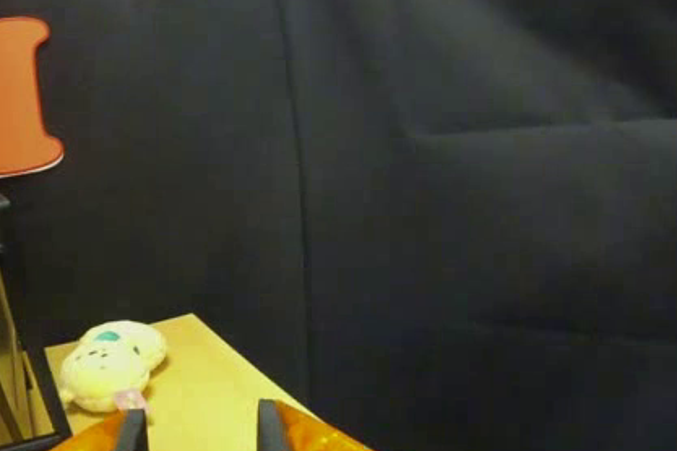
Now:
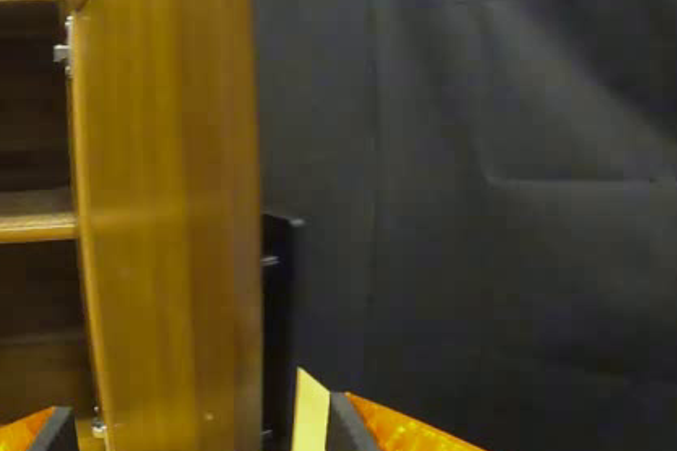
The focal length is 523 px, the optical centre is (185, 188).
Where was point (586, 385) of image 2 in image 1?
[544, 347]
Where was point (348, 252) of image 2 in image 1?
[278, 225]
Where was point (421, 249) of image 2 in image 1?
[352, 216]
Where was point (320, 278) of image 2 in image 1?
[252, 255]
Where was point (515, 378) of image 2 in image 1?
[467, 344]
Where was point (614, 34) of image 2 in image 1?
out of view
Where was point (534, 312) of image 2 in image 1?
[477, 273]
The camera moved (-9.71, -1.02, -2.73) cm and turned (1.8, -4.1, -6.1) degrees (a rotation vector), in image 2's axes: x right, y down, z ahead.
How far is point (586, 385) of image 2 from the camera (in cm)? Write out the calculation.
In image 1: (544, 347)
Lens distortion: too large to triangulate
Depth ≈ 63.4 cm
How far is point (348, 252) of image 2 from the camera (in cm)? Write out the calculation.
In image 1: (278, 225)
Lens distortion: too large to triangulate
Depth ≈ 112.5 cm
